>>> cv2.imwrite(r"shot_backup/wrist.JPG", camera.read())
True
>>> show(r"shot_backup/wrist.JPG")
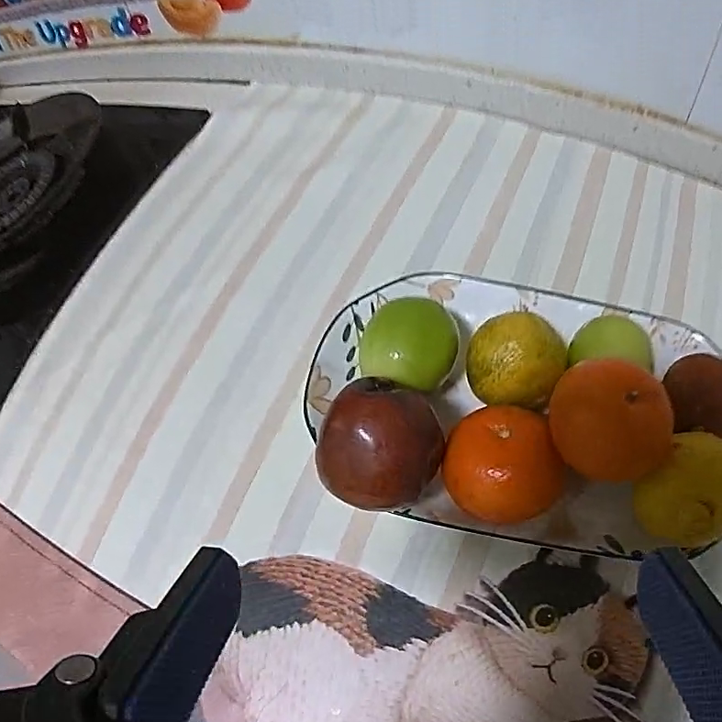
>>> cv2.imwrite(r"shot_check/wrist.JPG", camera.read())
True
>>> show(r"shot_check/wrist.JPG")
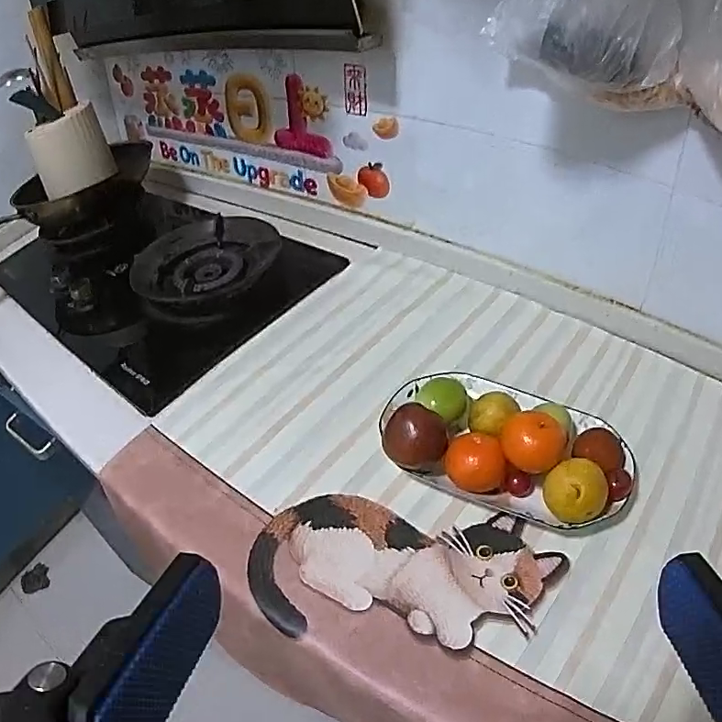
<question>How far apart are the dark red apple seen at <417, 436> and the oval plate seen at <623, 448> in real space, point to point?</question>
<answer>8.7 in</answer>
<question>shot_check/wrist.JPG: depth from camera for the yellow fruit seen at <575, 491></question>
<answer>19.7 in</answer>
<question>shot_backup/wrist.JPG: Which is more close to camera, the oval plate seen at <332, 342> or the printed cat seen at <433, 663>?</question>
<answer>The printed cat</answer>
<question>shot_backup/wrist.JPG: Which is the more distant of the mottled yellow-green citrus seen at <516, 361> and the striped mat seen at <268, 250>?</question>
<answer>The striped mat</answer>
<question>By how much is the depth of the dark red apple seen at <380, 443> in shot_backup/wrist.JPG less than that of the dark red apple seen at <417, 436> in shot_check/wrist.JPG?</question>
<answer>11.0 in</answer>
